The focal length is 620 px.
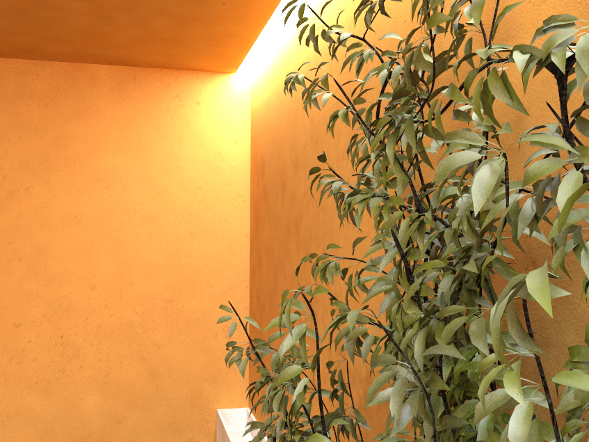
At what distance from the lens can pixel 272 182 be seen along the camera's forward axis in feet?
13.2

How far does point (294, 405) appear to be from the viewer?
1.24m

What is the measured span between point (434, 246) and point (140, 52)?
3295 mm

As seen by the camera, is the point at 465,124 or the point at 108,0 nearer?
the point at 465,124

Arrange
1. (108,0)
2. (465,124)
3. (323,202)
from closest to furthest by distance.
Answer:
1. (465,124)
2. (323,202)
3. (108,0)

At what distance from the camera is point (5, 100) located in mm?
4388

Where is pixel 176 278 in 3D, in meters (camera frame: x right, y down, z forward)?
(-0.90, 0.44, 4.67)

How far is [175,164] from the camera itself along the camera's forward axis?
4.68 m

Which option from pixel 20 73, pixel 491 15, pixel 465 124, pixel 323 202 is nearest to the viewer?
pixel 491 15

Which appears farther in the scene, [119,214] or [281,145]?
[119,214]

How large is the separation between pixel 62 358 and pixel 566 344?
3.98m

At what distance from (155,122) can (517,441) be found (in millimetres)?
4300

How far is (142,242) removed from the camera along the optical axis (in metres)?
4.61

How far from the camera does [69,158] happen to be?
14.7ft

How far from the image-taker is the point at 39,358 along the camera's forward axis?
442 cm

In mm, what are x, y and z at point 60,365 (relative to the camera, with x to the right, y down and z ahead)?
(-1715, 1058, 4452)

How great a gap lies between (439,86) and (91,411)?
3765 mm

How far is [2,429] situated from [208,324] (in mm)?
1637

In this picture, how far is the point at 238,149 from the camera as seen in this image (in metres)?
4.80

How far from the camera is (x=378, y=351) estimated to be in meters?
1.40

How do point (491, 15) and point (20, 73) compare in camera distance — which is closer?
point (491, 15)

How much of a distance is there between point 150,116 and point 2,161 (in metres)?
1.09

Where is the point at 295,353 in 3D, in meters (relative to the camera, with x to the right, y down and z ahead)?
(0.00, 0.28, 1.30)
